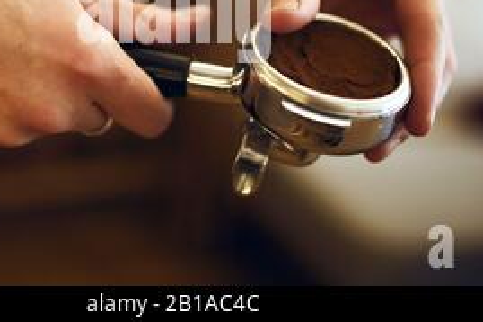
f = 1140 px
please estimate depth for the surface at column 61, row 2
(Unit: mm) 471 mm
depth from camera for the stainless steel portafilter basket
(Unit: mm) 456 mm
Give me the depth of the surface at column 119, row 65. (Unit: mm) 474 mm
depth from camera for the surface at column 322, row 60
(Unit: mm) 492 mm
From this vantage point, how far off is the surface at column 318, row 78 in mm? 478 mm
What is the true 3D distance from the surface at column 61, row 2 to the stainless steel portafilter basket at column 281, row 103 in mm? 99 mm
